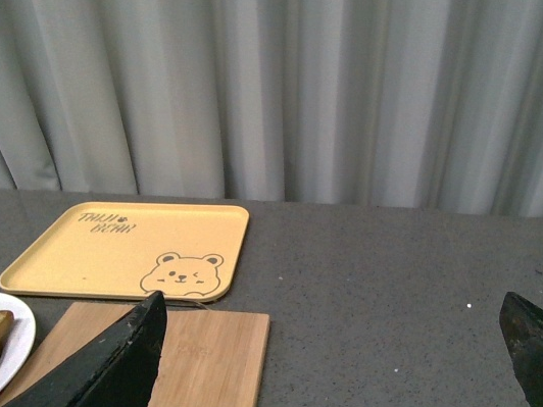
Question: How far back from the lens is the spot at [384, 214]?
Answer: Its depth is about 684 mm.

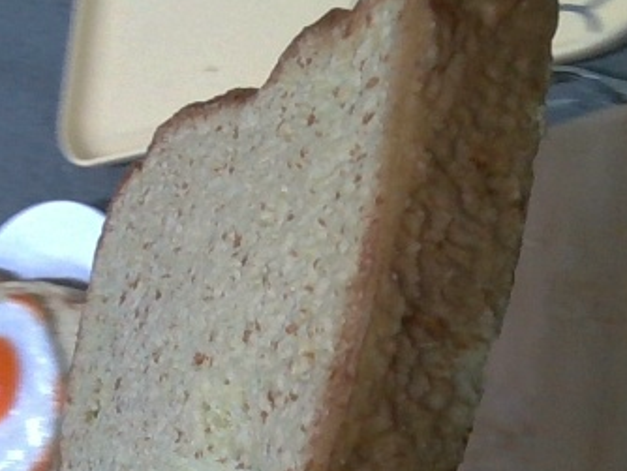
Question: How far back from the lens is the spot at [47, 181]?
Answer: Its depth is about 426 mm.

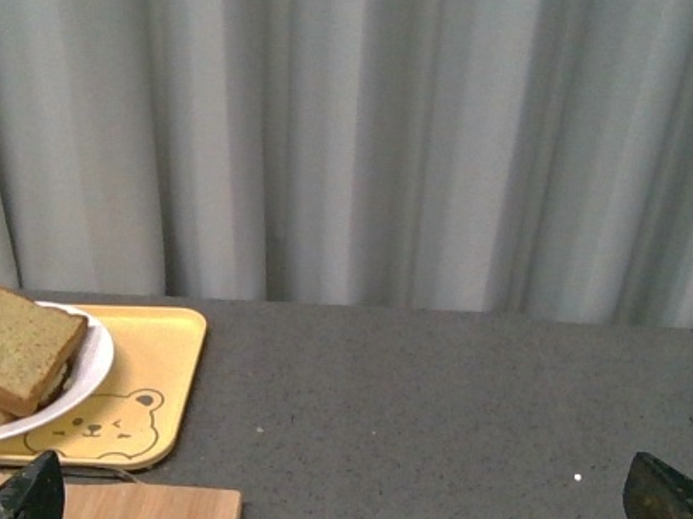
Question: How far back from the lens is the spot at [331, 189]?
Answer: Its depth is about 691 mm.

